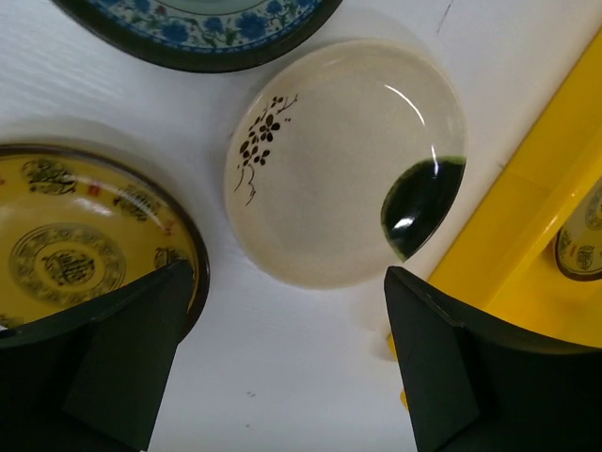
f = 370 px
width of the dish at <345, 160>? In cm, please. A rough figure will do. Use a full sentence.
The real-world width of the dish at <345, 160> is close to 15 cm.
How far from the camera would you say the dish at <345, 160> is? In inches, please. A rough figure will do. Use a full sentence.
Relative to the camera, the dish at <345, 160> sits at a depth of 9 in.
